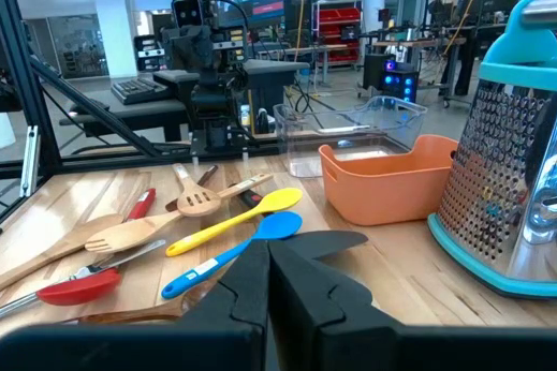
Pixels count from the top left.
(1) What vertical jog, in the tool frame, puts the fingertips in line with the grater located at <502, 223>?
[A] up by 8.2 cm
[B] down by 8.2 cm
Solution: B
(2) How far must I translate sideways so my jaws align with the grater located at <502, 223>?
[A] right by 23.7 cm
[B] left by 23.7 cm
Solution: A
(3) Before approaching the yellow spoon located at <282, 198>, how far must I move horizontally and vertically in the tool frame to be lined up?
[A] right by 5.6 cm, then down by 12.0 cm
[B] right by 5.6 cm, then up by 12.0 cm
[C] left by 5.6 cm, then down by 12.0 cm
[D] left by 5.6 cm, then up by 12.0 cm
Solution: A
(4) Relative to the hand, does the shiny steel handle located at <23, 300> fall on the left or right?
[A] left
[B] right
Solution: A
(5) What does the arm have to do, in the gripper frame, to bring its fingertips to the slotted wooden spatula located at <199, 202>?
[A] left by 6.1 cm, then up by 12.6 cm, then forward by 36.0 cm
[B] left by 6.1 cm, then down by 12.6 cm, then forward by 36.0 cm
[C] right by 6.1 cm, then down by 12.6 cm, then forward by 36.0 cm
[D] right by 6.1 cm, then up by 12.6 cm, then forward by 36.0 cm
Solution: B
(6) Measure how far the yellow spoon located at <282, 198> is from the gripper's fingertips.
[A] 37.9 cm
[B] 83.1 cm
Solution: A
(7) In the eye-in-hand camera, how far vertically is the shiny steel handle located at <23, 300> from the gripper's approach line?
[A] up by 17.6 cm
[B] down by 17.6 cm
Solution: B
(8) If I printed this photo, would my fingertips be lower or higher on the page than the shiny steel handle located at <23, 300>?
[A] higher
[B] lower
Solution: A
